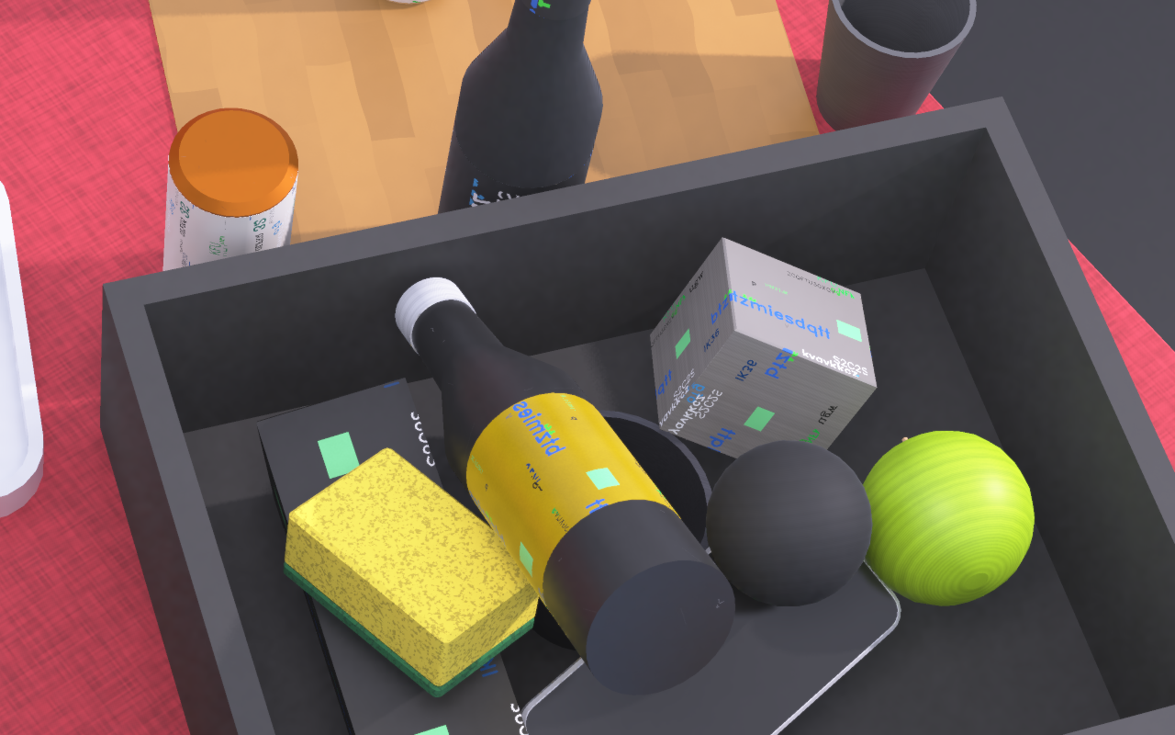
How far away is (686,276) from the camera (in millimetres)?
1446

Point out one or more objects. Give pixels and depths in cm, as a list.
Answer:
- sponge (409, 571): 125.7 cm
- box (760, 355): 134.0 cm

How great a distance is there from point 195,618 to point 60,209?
10.84 inches

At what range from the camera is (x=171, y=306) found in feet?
4.34

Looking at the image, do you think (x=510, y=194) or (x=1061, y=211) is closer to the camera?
(x=510, y=194)

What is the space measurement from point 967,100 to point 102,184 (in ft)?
4.24

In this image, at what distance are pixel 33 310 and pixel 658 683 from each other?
386 mm

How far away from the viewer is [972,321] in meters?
1.48

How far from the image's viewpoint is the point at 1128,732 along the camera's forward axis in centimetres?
128.0

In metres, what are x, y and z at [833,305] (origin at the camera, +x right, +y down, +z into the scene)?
(0.104, -0.026, 1.381)

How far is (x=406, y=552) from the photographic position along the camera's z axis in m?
1.26

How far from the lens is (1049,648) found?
1.43 meters

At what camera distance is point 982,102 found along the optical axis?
1.42 meters

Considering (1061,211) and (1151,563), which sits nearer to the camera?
(1151,563)

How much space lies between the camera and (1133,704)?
4.587ft

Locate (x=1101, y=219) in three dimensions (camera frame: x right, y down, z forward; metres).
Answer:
(0.410, -0.118, 2.615)

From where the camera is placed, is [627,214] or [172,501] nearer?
[172,501]

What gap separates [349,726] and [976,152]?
373mm
